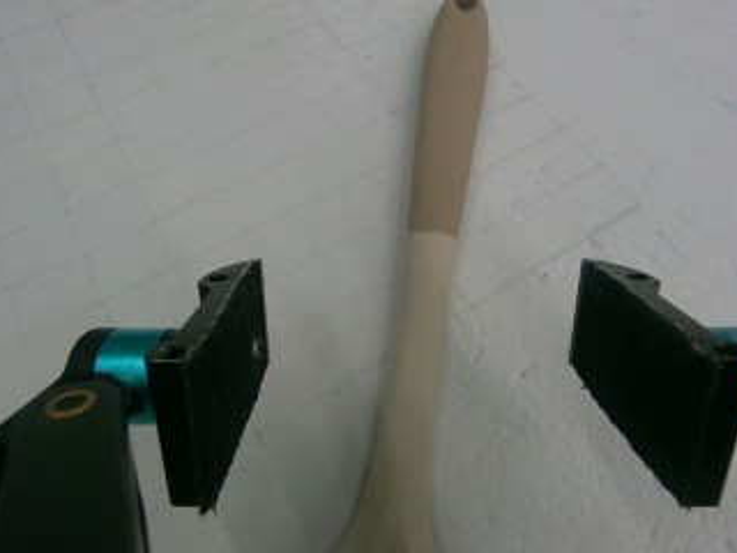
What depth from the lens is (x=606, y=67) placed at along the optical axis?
19.8 cm

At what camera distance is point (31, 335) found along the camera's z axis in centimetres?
14.6

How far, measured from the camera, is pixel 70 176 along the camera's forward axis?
0.564 feet

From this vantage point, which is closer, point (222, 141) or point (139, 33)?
point (222, 141)

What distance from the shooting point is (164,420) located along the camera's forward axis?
6.7 cm

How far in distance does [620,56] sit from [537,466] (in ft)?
0.548

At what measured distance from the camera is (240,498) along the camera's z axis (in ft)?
0.416

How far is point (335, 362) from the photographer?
14.3 centimetres

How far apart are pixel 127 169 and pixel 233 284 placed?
11.1 cm

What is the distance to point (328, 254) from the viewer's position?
0.159 metres

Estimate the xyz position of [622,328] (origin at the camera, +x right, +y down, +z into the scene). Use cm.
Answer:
(4.3, 0.9, 8.5)

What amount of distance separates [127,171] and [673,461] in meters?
0.175

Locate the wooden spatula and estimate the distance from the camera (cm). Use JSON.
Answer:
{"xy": [434, 266], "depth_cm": 15.3}

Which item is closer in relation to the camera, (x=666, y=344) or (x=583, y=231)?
(x=666, y=344)

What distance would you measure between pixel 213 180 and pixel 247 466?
94 millimetres

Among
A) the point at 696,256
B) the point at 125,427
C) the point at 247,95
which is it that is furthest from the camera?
the point at 247,95

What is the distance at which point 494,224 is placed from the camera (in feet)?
0.540

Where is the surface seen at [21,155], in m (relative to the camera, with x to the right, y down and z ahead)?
(-0.123, -0.043, 0.176)
